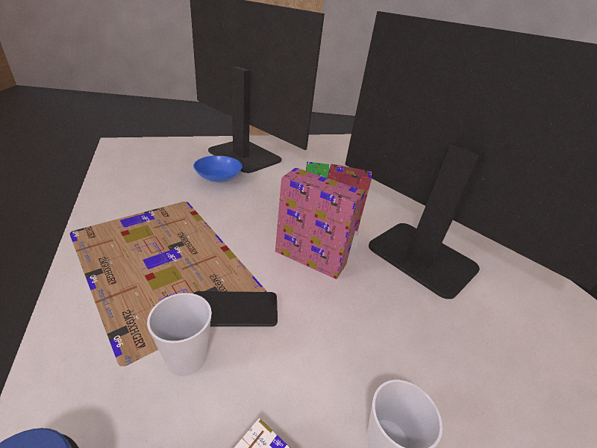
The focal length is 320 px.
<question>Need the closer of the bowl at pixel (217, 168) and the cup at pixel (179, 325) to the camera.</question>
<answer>The cup sits closer.</answer>
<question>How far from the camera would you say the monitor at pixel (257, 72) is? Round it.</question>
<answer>0.92 metres from the camera.</answer>
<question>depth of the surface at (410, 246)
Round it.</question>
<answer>It's 0.74 metres away.</answer>
